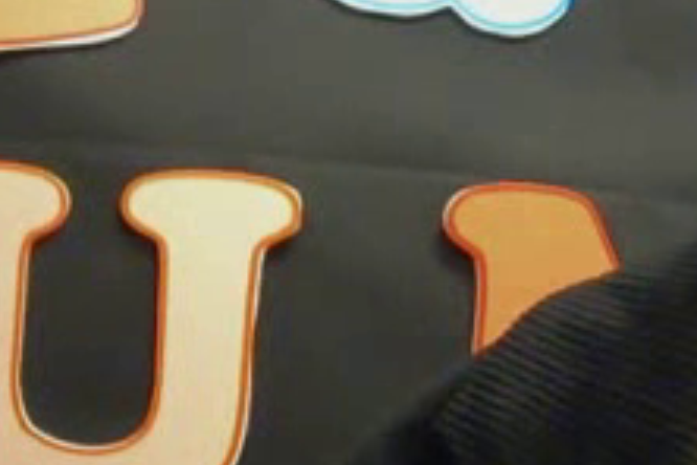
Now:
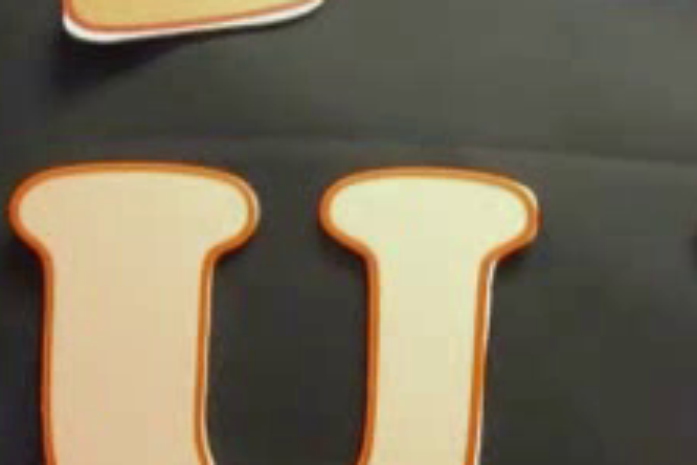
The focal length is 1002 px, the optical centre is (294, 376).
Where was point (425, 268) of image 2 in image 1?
[207, 254]
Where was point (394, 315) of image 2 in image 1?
[179, 293]
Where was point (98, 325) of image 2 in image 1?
out of view
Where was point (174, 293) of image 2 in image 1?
out of view
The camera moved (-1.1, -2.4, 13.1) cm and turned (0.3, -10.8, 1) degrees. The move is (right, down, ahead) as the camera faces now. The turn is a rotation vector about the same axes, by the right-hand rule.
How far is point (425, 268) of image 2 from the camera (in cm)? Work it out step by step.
In image 1: (207, 254)
Lens distortion: too large to triangulate
Estimated depth ≈ 68.5 cm
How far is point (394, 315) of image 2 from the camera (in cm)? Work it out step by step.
In image 1: (179, 293)
Lens distortion: too large to triangulate
Estimated depth ≈ 68.9 cm
